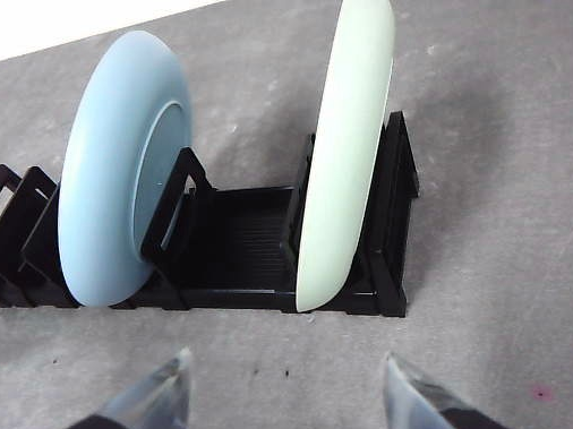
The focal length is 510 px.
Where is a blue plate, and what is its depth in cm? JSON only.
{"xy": [133, 123], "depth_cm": 30.2}
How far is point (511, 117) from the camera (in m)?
0.413
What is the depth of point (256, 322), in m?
0.392
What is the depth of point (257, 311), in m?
0.397
